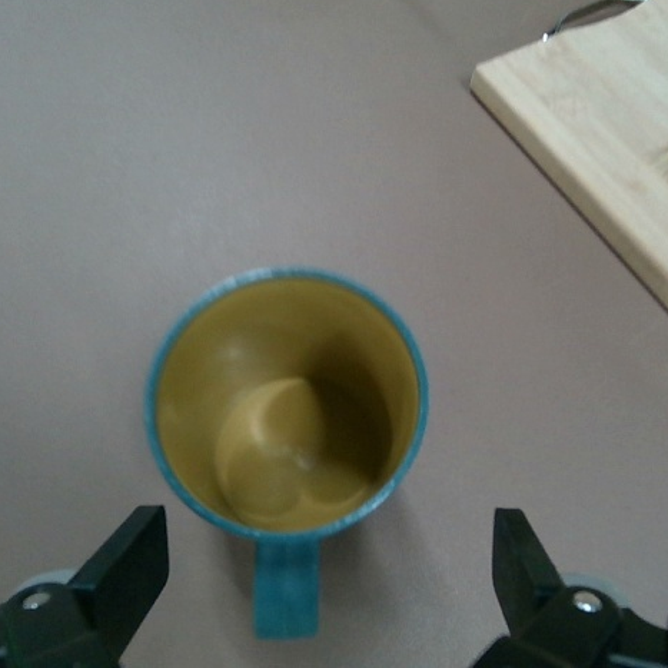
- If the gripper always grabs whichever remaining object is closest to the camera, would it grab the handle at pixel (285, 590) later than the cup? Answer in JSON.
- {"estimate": "no"}
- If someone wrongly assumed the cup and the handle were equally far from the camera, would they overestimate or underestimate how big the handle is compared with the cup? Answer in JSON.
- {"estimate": "overestimate"}
